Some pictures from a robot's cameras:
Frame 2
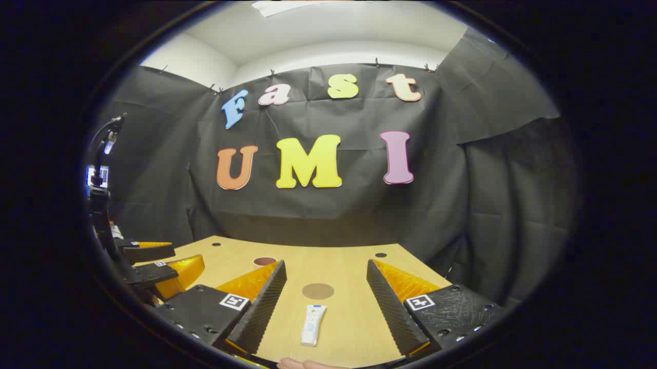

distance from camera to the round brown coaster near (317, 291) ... 40.0 centimetres
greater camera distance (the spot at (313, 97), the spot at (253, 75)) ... the spot at (253, 75)
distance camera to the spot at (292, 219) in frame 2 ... 84.6 centimetres
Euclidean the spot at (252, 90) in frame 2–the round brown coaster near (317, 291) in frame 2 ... 153.9 centimetres
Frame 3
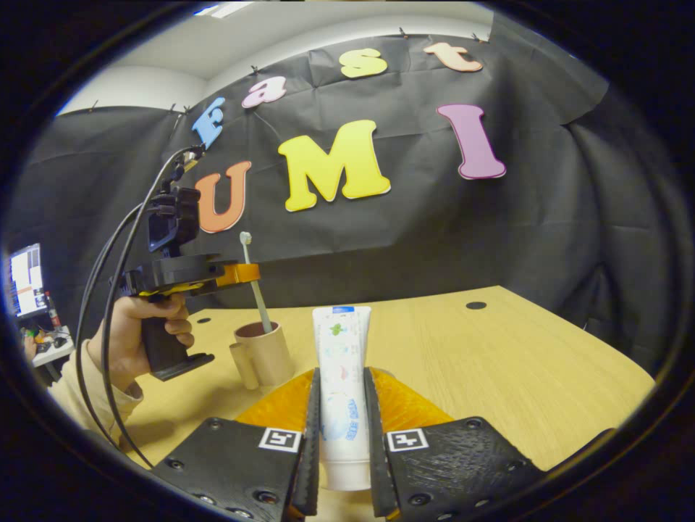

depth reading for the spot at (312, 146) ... 72.8 centimetres
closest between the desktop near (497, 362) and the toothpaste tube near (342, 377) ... the toothpaste tube
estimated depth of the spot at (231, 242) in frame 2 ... 80.7 centimetres
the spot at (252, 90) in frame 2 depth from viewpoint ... 101.7 centimetres
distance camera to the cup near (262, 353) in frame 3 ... 28.4 centimetres
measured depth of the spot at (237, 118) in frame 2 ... 100.2 centimetres
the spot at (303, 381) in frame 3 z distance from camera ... 11.7 centimetres
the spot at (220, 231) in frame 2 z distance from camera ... 90.4 centimetres
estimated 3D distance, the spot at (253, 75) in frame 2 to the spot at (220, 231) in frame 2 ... 161.4 centimetres
